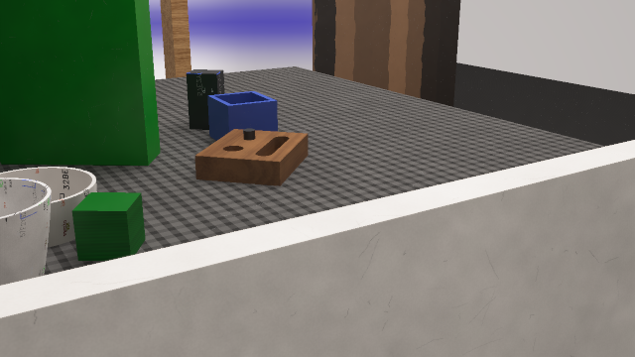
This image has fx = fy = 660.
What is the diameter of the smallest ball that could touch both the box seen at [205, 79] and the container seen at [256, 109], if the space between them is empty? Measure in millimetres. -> 25 mm
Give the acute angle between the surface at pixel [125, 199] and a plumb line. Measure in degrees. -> 90 degrees
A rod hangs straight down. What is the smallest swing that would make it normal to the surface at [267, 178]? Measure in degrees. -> 90 degrees
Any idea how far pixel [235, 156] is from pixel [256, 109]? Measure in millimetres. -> 155 mm
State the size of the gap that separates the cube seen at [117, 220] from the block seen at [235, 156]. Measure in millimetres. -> 174 mm
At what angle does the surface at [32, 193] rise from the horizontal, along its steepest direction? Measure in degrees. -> 81 degrees
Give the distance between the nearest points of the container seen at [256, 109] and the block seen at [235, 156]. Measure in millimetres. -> 7 mm
